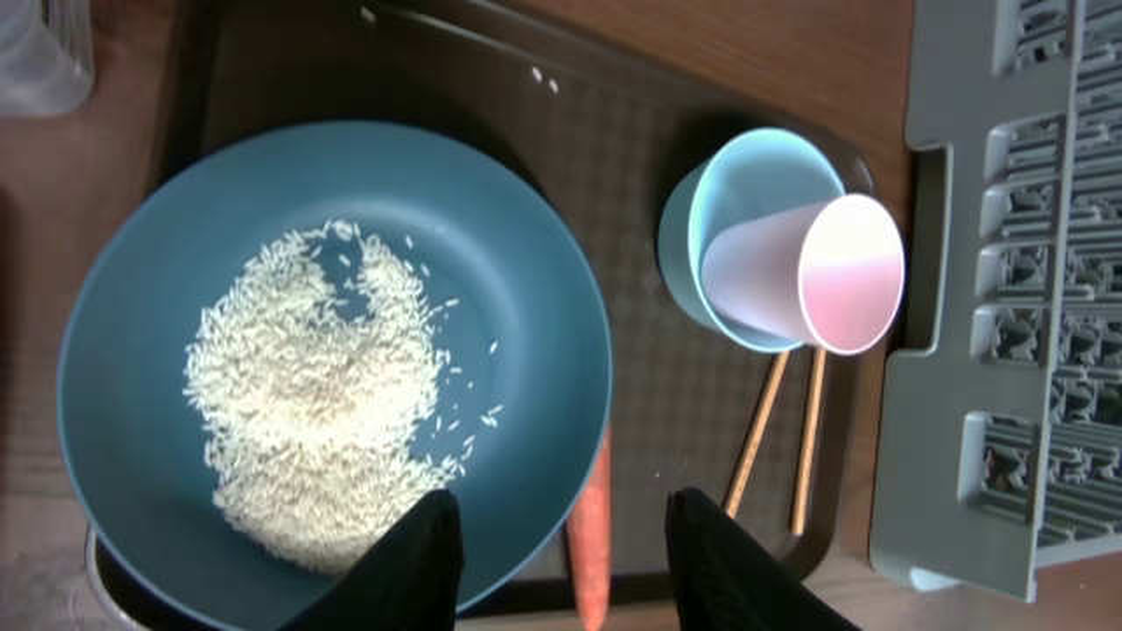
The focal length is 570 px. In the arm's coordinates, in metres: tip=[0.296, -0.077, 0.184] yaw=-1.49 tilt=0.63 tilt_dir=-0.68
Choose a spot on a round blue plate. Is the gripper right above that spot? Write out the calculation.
Round blue plate: pixel (383, 176)
Where the gripper would land: (383, 382)
Offset right in the image ≈ -0.004 m
Offset up in the image ≈ 0.090 m
Image right, in the arm's axes = (cos(yaw), sin(yaw)) = (cos(-1.49), sin(-1.49)) = (0.081, -0.997)
Image up, in the arm's axes = (-sin(yaw), cos(yaw)) = (0.997, 0.081)
Move = offset right × image right + offset up × image up = -0.004 × (0.081, -0.997) + 0.090 × (0.997, 0.081) = (0.089, 0.011) m
Target = tip + move = (0.296, -0.077) + (0.089, 0.011) = (0.385, -0.066) m
Length of the move = √(0.089² + 0.011²) = 0.090 m
Lined up (within 0.02 m)? 0.090 ≥ 0.02, so no
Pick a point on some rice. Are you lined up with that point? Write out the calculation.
Rice: pixel (309, 388)
Where the gripper would land: (383, 382)
Offset right in the image ≈ -0.031 m
Offset up in the image ≈ 0.000 m
Image right, in the arm's axes = (cos(yaw), sin(yaw)) = (cos(-1.49), sin(-1.49)) = (0.081, -0.997)
Image up, in the arm's axes = (-sin(yaw), cos(yaw)) = (0.997, 0.081)
Move = offset right × image right + offset up × image up = -0.031 × (0.081, -0.997) + 0.000 × (0.997, 0.081) = (-0.003, 0.031) m
Target = tip + move = (0.296, -0.077) + (-0.003, 0.031) = (0.293, -0.046) m
Length of the move = √((-0.003)² + 0.031²) = 0.031 m
Lined up (within 0.02 m)? 0.031 ≥ 0.02, so no
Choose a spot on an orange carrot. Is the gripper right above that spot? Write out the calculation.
Orange carrot: pixel (589, 519)
Where the gripper would land: (383, 382)
Offset right in the image ≈ 0.094 m
Offset up in the image ≈ -0.069 m
Image right, in the arm's axes = (cos(yaw), sin(yaw)) = (cos(-1.49), sin(-1.49)) = (0.081, -0.997)
Image up, in the arm's axes = (-sin(yaw), cos(yaw)) = (0.997, 0.081)
Move = offset right × image right + offset up × image up = 0.094 × (0.081, -0.997) + (-0.069) × (0.997, 0.081) = (-0.061, -0.099) m
Target = tip + move = (0.296, -0.077) + (-0.061, -0.099) = (0.235, -0.176) m
Length of the move = √((-0.061)² + (-0.099)²) = 0.116 m
Lined up (within 0.02 m)? 0.116 ≥ 0.02, so no
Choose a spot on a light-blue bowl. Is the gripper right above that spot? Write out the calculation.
Light-blue bowl: pixel (768, 174)
Where the gripper would land: (383, 382)
Offset right in the image ≈ 0.208 m
Offset up in the image ≈ 0.113 m
Image right, in the arm's axes = (cos(yaw), sin(yaw)) = (cos(-1.49), sin(-1.49)) = (0.081, -0.997)
Image up, in the arm's axes = (-sin(yaw), cos(yaw)) = (0.997, 0.081)
Move = offset right × image right + offset up × image up = 0.208 × (0.081, -0.997) + 0.113 × (0.997, 0.081) = (0.130, -0.198) m
Target = tip + move = (0.296, -0.077) + (0.130, -0.198) = (0.426, -0.275) m
Length of the move = √(0.130² + (-0.198)²) = 0.237 m
Lined up (within 0.02 m)? 0.237 ≥ 0.02, so no
